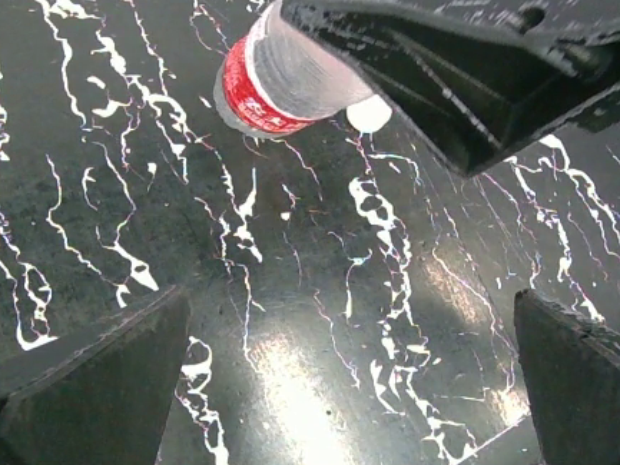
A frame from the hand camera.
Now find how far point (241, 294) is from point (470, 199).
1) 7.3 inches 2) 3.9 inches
1
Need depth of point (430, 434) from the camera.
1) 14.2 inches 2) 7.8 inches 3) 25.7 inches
1
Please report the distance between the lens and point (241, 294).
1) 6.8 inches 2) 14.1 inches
2
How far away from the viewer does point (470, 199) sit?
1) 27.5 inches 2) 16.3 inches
2
